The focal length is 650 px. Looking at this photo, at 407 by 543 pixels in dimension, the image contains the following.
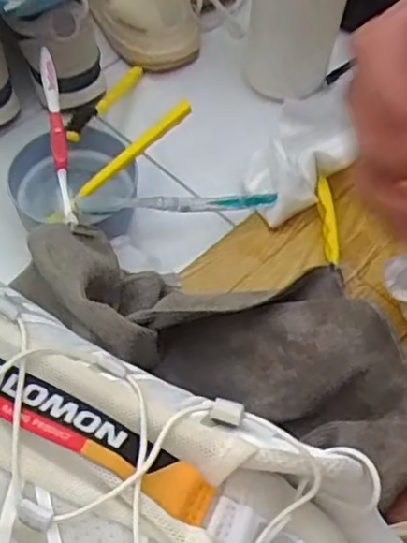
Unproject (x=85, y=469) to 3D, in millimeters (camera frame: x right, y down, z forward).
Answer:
(-30, 51, 162)

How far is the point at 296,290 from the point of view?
537 millimetres

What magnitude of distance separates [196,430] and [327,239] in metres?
0.43

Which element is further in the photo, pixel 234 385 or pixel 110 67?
pixel 110 67

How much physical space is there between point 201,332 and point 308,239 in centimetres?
14.9

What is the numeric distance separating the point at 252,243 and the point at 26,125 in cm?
25.7

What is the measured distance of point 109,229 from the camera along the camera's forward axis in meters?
0.54

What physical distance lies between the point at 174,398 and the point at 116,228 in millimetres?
373

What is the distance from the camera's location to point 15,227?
24.79 inches

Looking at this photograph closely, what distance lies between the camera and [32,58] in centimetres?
64.2

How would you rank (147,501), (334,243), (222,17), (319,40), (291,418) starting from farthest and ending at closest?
(222,17) > (319,40) > (334,243) > (291,418) > (147,501)

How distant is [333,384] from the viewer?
0.48 meters

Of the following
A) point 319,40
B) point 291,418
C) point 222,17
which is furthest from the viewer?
point 222,17

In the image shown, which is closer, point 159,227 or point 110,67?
point 159,227

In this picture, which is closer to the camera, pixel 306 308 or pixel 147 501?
pixel 147 501

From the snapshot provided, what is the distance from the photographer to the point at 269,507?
0.18 m

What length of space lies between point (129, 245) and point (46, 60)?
0.17m

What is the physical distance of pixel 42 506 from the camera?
6.23 inches

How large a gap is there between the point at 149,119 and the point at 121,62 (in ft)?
0.21

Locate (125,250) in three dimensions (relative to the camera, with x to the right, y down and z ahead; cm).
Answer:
(-6.7, -1.7, 55.4)

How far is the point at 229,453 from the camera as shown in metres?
0.17

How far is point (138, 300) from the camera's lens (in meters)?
0.53

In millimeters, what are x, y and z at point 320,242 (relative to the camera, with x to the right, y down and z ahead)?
(103, -25, 602)
